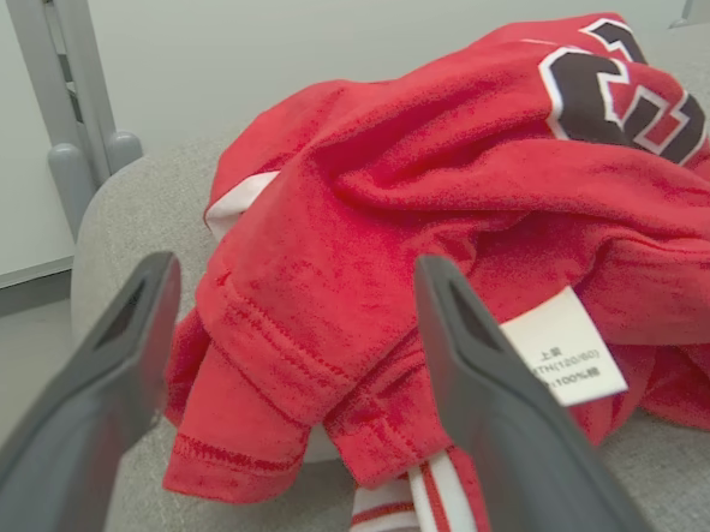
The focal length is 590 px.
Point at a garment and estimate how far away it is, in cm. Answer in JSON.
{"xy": [519, 162], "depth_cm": 16.7}
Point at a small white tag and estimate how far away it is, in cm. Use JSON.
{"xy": [550, 334], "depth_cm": 16.0}
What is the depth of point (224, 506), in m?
0.216
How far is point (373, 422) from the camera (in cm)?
17.0
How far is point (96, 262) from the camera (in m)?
0.378
